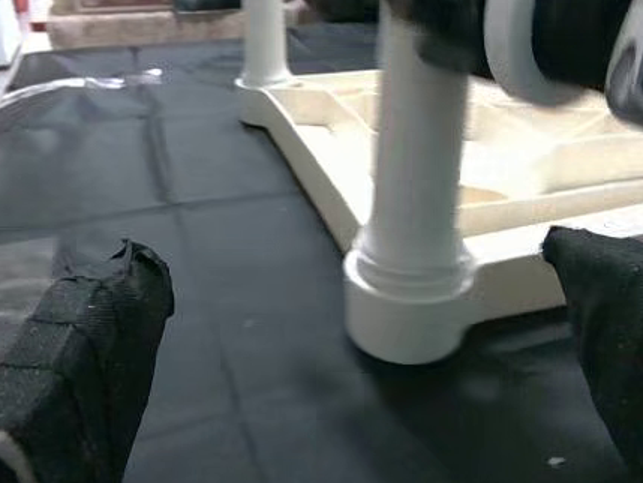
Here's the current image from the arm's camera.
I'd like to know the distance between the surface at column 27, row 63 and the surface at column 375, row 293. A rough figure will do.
27 inches
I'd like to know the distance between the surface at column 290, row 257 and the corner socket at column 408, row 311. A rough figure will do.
4 inches
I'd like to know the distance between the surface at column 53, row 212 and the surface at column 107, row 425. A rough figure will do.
14 inches
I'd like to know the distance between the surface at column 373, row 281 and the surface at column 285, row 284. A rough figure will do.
3 inches
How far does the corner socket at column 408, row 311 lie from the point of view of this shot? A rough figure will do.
10 inches
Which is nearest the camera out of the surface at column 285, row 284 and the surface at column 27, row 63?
The surface at column 285, row 284
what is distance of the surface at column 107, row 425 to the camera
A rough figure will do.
3 inches
